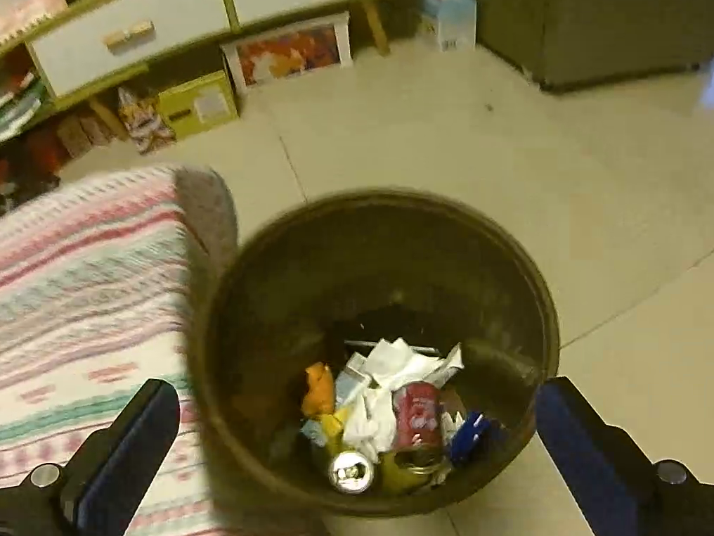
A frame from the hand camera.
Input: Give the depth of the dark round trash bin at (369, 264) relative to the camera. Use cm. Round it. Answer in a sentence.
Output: Measured from the camera, the dark round trash bin at (369, 264) is 41 cm away.
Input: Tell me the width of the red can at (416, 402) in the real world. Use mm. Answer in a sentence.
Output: A grasp on the red can at (416, 402) requires a jaw opening of about 42 mm.
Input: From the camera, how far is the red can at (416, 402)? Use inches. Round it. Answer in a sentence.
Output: The camera sees the red can at (416, 402) at a depth of 16 in.
